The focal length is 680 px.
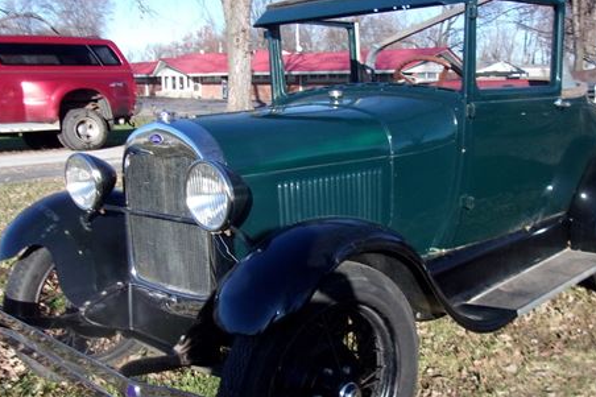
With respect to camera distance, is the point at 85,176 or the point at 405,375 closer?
the point at 405,375

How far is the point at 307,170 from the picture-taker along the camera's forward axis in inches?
120

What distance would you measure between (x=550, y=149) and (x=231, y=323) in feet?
8.67

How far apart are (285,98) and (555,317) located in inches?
88.9

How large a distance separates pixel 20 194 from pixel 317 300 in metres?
6.59

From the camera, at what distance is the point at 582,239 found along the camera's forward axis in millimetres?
4396

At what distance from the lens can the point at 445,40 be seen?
3.93 meters

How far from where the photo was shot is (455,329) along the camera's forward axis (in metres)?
4.14

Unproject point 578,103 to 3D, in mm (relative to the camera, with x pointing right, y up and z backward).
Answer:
(1872, 635, -4427)

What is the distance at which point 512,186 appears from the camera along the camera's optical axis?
154 inches

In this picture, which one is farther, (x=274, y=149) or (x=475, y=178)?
(x=475, y=178)

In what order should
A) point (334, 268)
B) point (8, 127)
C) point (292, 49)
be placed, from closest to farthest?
point (334, 268) < point (292, 49) < point (8, 127)

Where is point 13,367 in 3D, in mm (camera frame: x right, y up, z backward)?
(-1534, -914, -3733)

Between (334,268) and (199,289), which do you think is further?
(199,289)

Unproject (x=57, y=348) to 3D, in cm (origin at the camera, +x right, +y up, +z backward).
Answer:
(-94, -59, -268)

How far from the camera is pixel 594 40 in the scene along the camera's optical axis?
57.0 feet

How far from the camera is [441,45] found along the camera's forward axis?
4006 mm

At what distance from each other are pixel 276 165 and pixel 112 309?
1.11 meters

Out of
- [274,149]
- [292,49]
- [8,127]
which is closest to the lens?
[274,149]

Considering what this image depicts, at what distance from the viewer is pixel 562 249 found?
175 inches

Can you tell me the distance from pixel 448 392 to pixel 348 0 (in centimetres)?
221

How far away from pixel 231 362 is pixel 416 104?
1.76m

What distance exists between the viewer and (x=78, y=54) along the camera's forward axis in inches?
535
